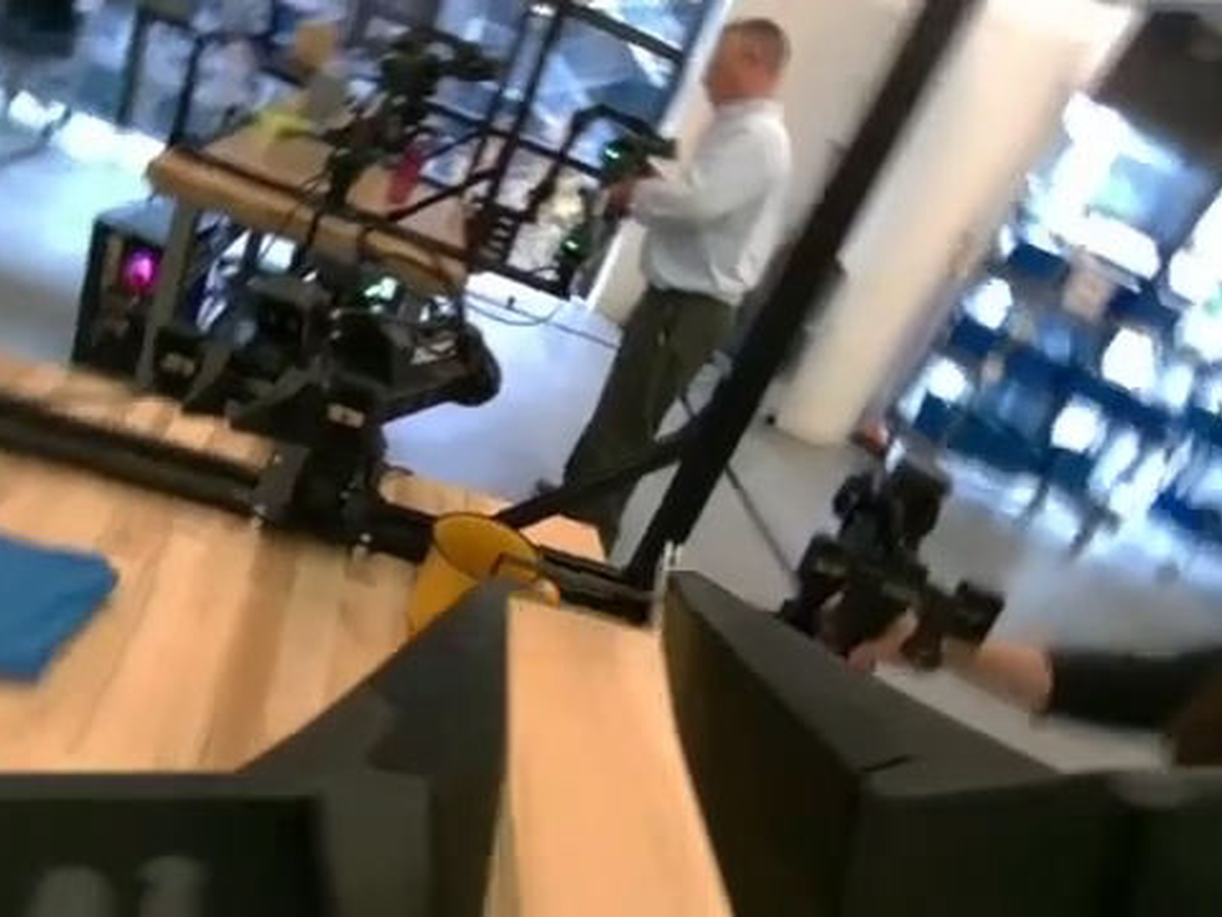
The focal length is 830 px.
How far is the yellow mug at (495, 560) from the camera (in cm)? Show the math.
Physical span ≈ 11.8 cm
Endpoints: (419, 577), (538, 551)
Span in pixels = √((538 - 419)² + (577 - 551)²) = 122 px
Distance from the camera = focal length × physical span / span in pixels = 830 × 11.8 / 122 = 80.3 cm
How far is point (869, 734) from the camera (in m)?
0.063
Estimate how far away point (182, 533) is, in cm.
77.7
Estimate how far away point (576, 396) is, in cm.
384.5
